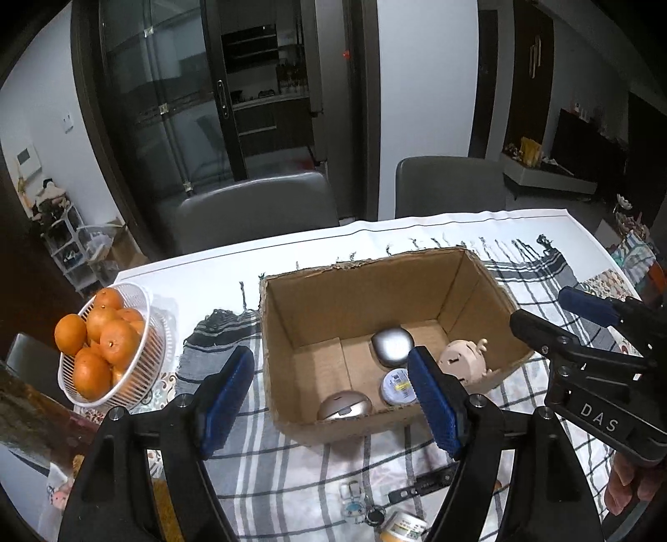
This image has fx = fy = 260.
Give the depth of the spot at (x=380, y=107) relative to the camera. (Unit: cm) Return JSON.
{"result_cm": 103.3}
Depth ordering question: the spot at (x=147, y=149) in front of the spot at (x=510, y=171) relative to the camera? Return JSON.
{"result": true}
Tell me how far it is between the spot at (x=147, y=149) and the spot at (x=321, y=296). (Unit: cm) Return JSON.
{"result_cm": 147.2}
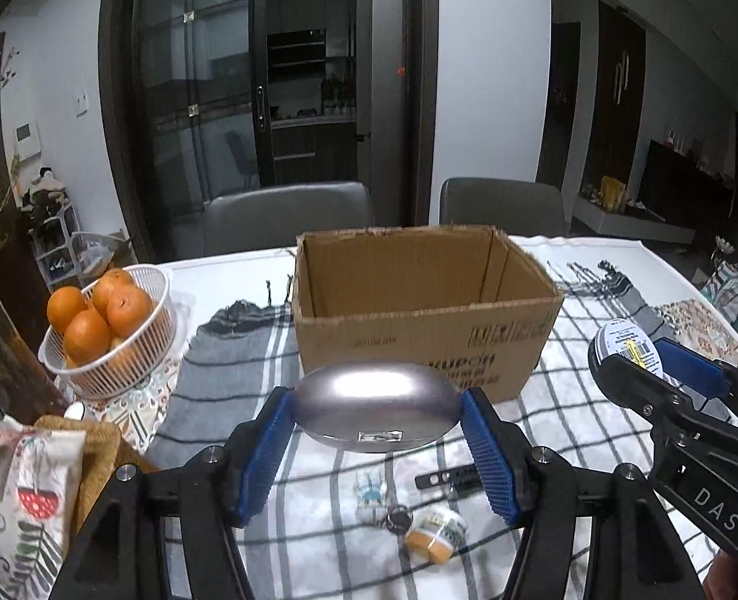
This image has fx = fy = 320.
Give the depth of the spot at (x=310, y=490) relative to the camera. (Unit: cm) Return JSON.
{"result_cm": 25.7}
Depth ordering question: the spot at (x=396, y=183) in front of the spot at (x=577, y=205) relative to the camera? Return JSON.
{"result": true}
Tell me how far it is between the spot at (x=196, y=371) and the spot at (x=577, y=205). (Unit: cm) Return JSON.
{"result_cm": 299.6}
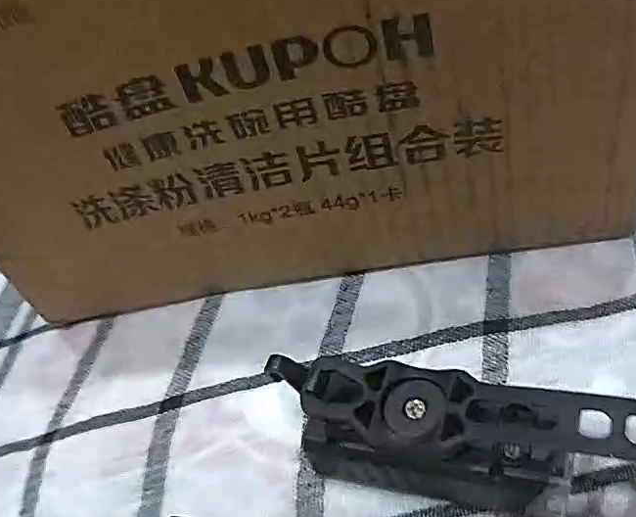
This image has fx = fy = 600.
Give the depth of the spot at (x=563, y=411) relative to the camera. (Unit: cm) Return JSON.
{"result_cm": 12.3}
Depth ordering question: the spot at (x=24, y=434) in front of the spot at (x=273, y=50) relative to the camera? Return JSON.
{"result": false}
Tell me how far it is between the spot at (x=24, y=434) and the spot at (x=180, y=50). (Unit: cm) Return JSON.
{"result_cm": 15.2}
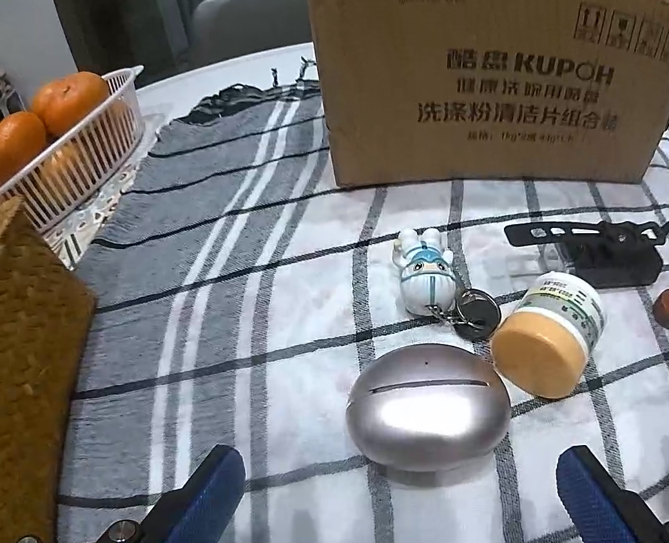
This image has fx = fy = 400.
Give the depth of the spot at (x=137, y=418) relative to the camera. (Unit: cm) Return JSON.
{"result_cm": 17.6}
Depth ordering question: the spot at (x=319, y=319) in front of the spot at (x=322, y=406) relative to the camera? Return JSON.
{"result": false}
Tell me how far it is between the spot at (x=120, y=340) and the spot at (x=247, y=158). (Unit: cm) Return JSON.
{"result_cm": 17.1}
